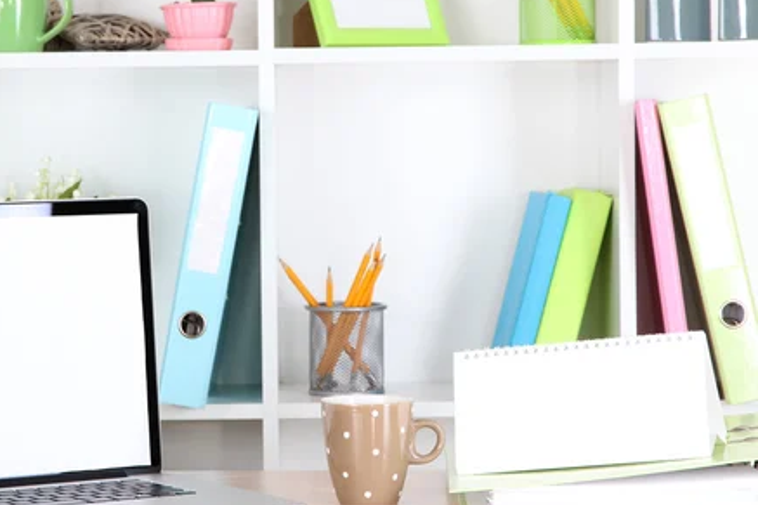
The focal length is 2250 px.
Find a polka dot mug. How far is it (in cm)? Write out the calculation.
Pixel: (373, 446)
Edge pixels: (370, 504), (373, 396)
Apparent size = √((373 − 370)² + (504 − 396)²) = 108 px
Actual size ≈ 9.2 cm
Distance from the camera = focal length × actual size ÷ apparent size = 2250 × 9.2 ÷ 108 = 191.7 cm
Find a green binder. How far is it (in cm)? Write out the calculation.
Pixel: (575, 266)
Edge pixels: (554, 342), (594, 191)
Apparent size = √((594 − 554)² + (342 − 191)²) = 156 px
Actual size ≈ 16.6 cm
Distance from the camera = focal length × actual size ÷ apparent size = 2250 × 16.6 ÷ 156 = 239.4 cm
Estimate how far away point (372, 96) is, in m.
2.543
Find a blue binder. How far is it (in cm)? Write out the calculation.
Pixel: (207, 257)
Edge pixels: (182, 403), (235, 108)
Apparent size = √((235 − 182)² + (403 − 108)²) = 300 px
Actual size ≈ 31.2 cm
Distance from the camera = focal length × actual size ÷ apparent size = 2250 × 31.2 ÷ 300 = 234.0 cm
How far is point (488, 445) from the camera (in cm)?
189.2
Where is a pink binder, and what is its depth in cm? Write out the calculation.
Pixel: (659, 216)
Edge pixels: (644, 99), (675, 332)
Apparent size = √((675 − 644)² + (332 − 99)²) = 235 px
Actual size ≈ 24.3 cm
Distance from the camera = focal length × actual size ÷ apparent size = 2250 × 24.3 ÷ 235 = 232.7 cm
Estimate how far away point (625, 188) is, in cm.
235.0
